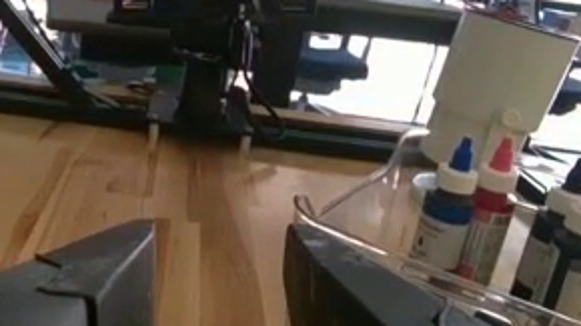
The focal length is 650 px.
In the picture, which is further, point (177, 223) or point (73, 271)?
point (177, 223)

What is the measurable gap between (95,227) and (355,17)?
767 millimetres

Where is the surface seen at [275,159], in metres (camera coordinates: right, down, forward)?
(-0.020, -0.005, 0.746)

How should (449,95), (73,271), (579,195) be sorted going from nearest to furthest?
(73,271) < (579,195) < (449,95)

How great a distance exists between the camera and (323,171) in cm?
74.1

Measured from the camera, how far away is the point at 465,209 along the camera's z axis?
1.673 ft

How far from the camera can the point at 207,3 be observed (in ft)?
1.930

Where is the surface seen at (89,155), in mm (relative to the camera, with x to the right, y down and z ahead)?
(-206, -8, 643)

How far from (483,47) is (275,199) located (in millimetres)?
236

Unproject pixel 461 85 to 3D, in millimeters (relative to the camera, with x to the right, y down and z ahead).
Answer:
(157, -74, 650)

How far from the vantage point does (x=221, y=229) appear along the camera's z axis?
0.556 meters

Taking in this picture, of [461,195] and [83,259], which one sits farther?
[461,195]

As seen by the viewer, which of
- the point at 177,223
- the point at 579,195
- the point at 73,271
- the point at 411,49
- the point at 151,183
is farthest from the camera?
the point at 411,49

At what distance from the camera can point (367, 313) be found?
76 mm

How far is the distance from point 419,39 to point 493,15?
57.5cm

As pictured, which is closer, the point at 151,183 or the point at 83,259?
the point at 83,259

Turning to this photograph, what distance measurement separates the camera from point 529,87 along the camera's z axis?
0.632 metres

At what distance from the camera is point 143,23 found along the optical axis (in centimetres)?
56.6

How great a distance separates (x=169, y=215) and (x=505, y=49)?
33.5cm

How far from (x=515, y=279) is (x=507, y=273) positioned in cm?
2.0

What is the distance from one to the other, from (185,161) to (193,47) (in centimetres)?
13.0

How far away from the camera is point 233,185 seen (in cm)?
65.1

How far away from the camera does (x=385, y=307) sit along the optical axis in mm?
78
